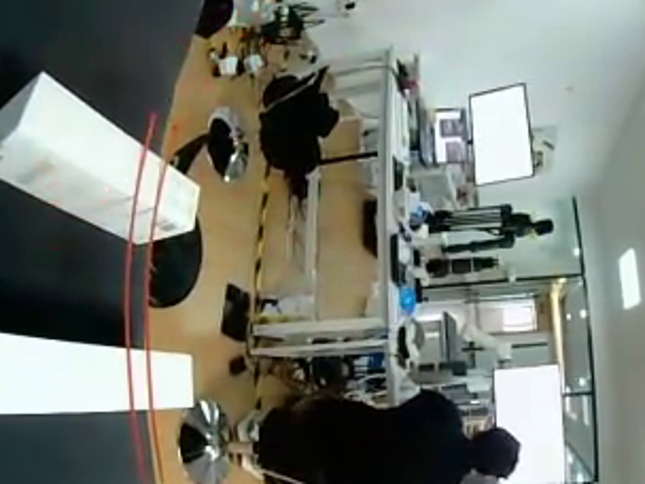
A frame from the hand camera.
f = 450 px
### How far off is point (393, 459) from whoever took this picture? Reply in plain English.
Roughly 1.39 metres.

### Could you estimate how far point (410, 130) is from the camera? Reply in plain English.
Its depth is about 2.52 metres.

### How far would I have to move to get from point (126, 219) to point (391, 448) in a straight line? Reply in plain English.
My estimate is 1.24 metres.

